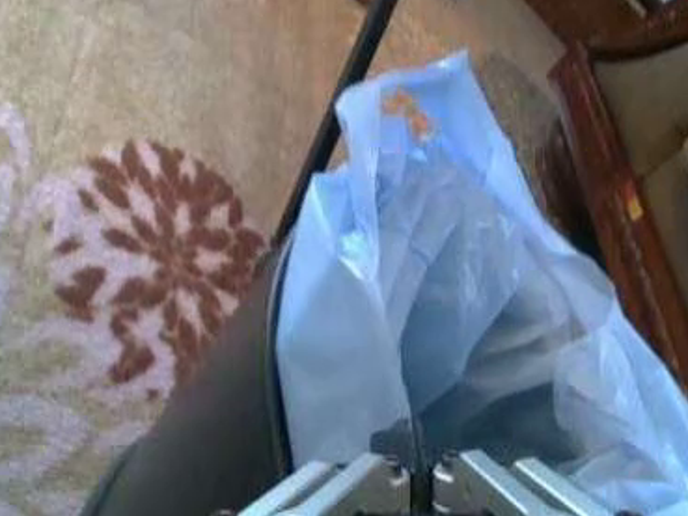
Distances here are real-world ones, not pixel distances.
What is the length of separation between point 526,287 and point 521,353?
0.03 metres

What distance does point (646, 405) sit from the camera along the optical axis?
0.34 meters

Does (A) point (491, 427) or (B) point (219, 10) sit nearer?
(A) point (491, 427)

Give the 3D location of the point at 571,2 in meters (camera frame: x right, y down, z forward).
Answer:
(0.596, -0.500, 1.546)

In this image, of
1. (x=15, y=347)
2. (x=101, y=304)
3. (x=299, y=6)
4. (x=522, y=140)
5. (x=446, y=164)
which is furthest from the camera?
(x=522, y=140)

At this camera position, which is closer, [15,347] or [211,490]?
[211,490]

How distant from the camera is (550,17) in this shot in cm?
158.4

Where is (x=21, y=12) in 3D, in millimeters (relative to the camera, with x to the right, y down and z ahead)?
(-299, -172, 575)

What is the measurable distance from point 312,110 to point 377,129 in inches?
21.09

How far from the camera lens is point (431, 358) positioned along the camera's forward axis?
0.33m

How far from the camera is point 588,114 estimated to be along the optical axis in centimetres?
102.9

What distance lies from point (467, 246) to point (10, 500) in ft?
1.04

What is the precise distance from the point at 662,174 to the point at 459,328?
727mm

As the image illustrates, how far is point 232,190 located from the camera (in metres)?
0.64

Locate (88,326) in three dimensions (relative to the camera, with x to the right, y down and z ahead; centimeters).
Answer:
(-19.9, 4.0, 48.4)

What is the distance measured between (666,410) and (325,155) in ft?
1.12

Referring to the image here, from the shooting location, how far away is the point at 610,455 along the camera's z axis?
1.072ft

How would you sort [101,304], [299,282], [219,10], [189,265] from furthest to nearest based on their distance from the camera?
[219,10], [189,265], [101,304], [299,282]

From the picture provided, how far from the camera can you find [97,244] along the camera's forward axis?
1.705 feet

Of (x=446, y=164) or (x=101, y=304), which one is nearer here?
(x=446, y=164)

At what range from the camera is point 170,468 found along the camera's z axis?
307mm

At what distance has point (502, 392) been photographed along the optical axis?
1.149 feet

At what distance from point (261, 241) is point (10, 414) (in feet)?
0.90
